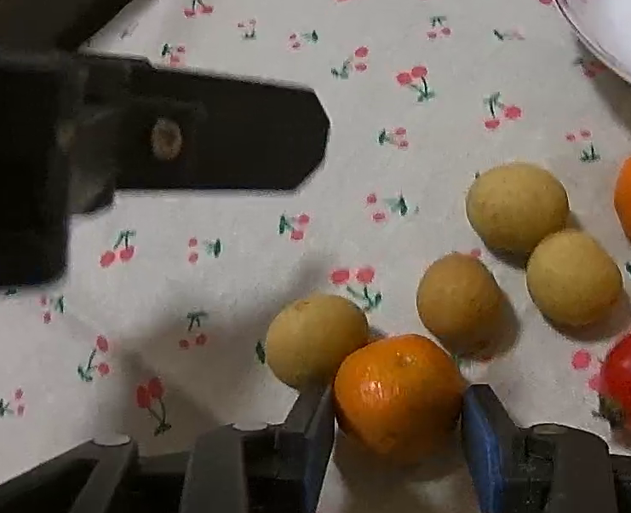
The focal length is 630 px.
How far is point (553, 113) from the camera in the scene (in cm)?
21.5

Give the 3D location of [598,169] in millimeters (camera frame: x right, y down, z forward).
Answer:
(95, -30, 199)

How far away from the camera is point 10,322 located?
0.232 m

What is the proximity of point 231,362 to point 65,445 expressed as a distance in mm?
67

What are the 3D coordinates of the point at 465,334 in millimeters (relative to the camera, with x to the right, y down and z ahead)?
(41, 22, 171)

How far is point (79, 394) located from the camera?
0.207m

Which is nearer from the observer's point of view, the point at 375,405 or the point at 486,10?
the point at 375,405

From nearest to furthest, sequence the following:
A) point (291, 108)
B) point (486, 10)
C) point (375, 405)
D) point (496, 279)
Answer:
point (291, 108) < point (375, 405) < point (496, 279) < point (486, 10)

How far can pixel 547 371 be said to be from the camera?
0.172 m

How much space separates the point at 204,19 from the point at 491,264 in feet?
0.616

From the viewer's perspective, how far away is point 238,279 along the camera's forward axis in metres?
0.215

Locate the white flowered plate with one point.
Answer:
(586, 0)

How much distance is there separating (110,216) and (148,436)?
0.308ft

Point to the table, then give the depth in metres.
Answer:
(305, 17), 0.277 metres

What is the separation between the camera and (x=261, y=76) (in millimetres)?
264

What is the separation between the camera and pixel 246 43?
277 mm

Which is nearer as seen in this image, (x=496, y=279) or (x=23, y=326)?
(x=496, y=279)

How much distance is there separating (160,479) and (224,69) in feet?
0.711

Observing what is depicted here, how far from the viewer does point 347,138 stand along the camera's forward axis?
0.234 m
